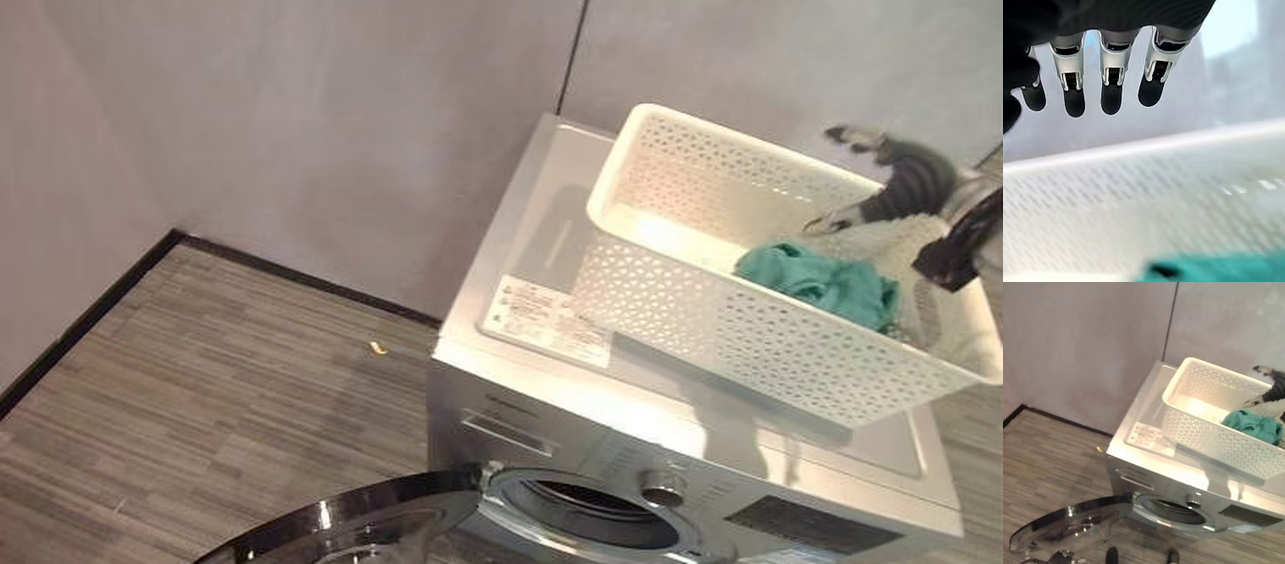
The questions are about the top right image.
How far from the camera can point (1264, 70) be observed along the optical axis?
0.504m

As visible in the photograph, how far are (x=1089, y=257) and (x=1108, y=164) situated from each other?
125mm

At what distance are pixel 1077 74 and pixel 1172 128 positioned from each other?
1.173 feet

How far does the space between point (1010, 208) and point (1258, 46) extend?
457 millimetres

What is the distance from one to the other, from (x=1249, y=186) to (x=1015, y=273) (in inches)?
12.21

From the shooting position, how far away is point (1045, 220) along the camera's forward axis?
0.313 metres

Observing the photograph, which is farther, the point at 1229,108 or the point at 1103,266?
the point at 1229,108

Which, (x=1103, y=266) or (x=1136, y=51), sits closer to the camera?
(x=1103, y=266)

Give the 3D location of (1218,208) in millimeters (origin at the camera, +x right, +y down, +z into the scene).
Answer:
(78, 74, 304)

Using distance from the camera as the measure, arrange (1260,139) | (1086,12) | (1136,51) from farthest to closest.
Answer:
(1136,51) > (1260,139) > (1086,12)

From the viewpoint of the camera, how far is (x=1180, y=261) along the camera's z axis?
0.195 metres

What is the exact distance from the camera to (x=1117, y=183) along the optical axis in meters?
0.304

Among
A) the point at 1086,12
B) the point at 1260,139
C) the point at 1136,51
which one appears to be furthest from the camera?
the point at 1136,51

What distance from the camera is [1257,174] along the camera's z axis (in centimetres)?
29.7

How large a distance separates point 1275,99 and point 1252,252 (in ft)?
0.957

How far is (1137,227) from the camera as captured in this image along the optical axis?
0.311 m

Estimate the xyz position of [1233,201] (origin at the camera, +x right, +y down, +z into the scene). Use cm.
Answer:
(9.2, 6.4, 30.2)

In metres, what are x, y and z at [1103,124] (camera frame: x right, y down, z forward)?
(-0.076, -0.030, 0.505)

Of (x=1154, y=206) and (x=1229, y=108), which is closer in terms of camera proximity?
(x=1154, y=206)

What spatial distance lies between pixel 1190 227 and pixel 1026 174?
0.203 metres

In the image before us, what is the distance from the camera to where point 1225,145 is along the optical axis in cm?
29.6

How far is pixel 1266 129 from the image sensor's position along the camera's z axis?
29.5 centimetres

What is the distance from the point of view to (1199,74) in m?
0.501
